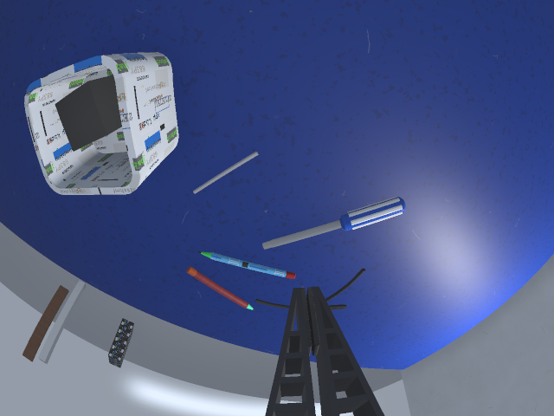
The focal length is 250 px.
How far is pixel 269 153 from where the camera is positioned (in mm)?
210

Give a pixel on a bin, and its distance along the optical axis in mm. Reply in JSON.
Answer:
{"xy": [107, 153], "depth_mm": 201}

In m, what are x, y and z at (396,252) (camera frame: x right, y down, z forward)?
(0.149, 0.055, 0.277)

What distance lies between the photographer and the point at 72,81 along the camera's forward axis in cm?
14.1

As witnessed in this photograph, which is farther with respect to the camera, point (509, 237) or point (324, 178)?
point (509, 237)

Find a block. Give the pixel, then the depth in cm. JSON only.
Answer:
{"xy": [90, 112], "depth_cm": 13.6}

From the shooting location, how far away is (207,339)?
2257 mm

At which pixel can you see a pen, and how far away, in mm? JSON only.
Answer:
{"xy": [248, 265], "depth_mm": 278}

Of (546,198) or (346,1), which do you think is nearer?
(346,1)

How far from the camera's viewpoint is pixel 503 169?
0.21 metres

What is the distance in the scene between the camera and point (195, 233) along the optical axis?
261mm

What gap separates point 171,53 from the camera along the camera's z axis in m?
0.16

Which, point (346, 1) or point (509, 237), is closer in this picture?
point (346, 1)

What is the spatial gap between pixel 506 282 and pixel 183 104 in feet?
2.12

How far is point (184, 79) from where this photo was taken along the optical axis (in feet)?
0.56

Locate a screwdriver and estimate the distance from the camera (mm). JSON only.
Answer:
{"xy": [348, 221], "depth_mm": 231}

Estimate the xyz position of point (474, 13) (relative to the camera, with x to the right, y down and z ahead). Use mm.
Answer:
(181, -178, 120)

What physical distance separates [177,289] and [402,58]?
1.249ft

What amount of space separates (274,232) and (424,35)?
24.1 cm

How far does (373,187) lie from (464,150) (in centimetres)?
11.2

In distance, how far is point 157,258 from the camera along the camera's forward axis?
28.6 cm
